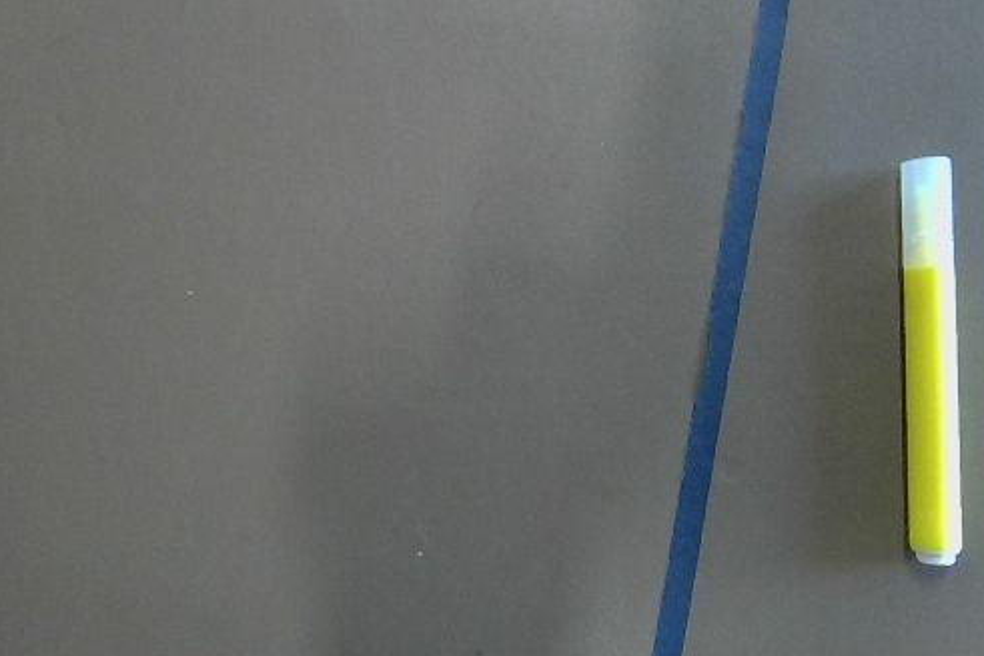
So how long's the yellow pen at (930, 364)? Write numbers in words.
Answer:
Thirteen centimetres
Give me the depth of the yellow pen at (930, 364). Write numbers in words.
Answer:
Thirty centimetres
